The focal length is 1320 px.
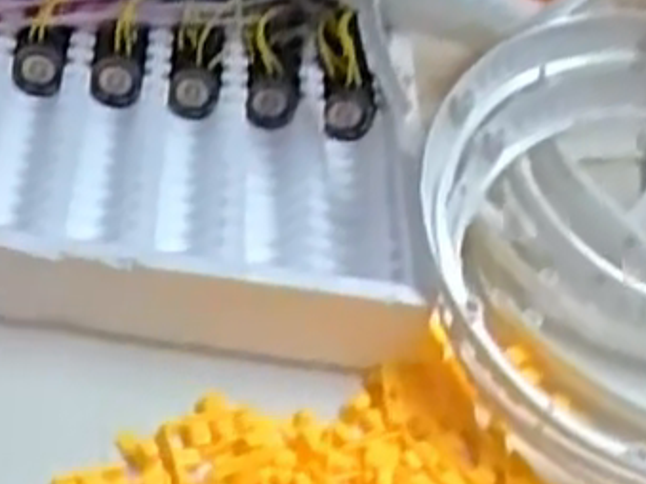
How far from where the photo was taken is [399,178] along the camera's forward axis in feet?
1.710

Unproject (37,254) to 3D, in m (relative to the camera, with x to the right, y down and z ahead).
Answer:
(-0.097, 0.004, 0.439)

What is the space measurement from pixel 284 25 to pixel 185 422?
20.8cm

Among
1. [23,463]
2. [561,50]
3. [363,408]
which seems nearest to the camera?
[23,463]

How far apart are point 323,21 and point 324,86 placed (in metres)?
0.038

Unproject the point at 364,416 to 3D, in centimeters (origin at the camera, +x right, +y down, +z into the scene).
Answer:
(1.4, 6.1, 46.4)

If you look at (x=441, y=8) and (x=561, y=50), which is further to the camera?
(x=441, y=8)

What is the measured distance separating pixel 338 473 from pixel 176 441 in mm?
54

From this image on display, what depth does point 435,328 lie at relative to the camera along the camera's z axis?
0.476 m

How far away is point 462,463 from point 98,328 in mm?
133

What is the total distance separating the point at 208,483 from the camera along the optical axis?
1.409 feet

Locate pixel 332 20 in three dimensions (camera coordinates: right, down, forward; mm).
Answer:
(4, -96, 573)

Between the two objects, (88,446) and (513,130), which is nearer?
(88,446)

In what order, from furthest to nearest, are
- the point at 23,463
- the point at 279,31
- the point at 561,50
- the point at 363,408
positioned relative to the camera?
the point at 279,31
the point at 561,50
the point at 363,408
the point at 23,463

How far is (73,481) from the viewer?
1.356 ft

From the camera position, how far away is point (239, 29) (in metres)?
0.567

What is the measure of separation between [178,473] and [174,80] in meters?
0.186

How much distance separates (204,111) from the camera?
0.553m

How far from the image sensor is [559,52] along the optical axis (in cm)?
51.3

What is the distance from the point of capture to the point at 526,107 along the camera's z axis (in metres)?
0.521

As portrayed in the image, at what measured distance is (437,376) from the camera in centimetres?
48.6

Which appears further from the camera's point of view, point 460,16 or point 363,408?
point 460,16

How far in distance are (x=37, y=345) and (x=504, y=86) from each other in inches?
7.86
